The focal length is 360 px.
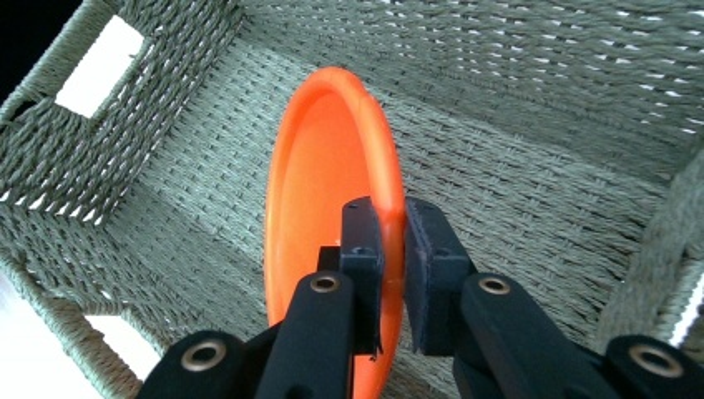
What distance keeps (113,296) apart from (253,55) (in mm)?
237

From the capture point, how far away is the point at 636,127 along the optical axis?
0.215 meters

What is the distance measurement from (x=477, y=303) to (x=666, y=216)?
0.592ft

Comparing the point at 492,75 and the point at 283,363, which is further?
the point at 492,75

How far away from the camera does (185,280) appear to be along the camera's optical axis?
294mm

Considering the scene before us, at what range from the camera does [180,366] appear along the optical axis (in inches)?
2.11

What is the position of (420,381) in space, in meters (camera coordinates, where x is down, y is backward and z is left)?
(0.109, -0.216, -0.042)

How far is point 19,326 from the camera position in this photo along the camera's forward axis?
35.1cm

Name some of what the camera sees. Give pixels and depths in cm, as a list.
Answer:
- orange plate (321, 185): 20.5 cm

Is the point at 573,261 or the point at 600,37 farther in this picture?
the point at 573,261

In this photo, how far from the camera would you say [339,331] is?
0.059m

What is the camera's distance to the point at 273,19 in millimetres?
334

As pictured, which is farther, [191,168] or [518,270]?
[191,168]

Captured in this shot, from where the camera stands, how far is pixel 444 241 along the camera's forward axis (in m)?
0.080

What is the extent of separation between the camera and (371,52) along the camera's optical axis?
0.297 meters

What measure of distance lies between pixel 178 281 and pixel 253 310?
0.254 ft

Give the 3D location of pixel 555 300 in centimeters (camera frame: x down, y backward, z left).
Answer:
(5.8, -20.6, -11.7)

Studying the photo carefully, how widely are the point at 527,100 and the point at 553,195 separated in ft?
0.226
